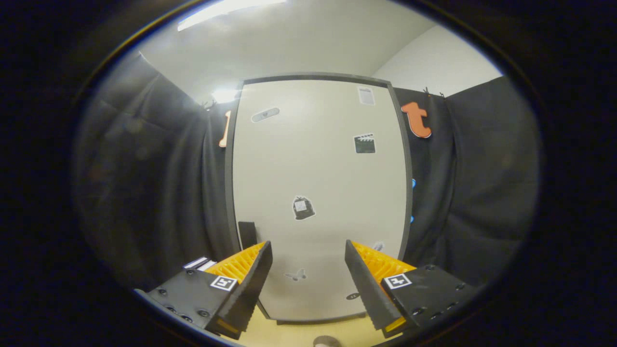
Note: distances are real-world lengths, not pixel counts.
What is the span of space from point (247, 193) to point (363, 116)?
260 millimetres

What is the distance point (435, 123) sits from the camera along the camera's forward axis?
0.630 m

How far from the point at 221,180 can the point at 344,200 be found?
82.1cm

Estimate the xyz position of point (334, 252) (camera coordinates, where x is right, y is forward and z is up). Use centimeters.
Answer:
(3.9, 25.0, -14.8)

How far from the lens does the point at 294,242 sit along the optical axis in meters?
0.247

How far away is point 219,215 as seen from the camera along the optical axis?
0.812 metres

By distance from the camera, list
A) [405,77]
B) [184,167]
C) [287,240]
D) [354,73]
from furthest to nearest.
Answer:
1. [354,73]
2. [405,77]
3. [184,167]
4. [287,240]

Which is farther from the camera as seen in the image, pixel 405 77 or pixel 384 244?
pixel 405 77

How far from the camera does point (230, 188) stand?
0.245 metres

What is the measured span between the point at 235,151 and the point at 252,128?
5.5cm

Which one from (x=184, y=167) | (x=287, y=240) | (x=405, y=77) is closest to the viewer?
(x=287, y=240)

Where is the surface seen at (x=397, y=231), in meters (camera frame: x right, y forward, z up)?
(0.162, 0.255, -0.112)

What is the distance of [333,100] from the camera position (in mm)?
261

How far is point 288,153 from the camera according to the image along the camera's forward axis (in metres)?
0.253

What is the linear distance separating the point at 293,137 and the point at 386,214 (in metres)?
0.225

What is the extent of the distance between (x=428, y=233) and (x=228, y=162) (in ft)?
3.303

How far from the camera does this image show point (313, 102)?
0.849 ft

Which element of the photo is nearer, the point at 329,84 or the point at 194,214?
the point at 329,84

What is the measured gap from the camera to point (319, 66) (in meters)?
1.371

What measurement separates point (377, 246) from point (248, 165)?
0.286 metres

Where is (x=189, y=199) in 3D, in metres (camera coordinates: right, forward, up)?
(-0.715, 0.707, -0.133)

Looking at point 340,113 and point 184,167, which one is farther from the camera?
point 184,167

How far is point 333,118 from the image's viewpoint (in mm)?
259
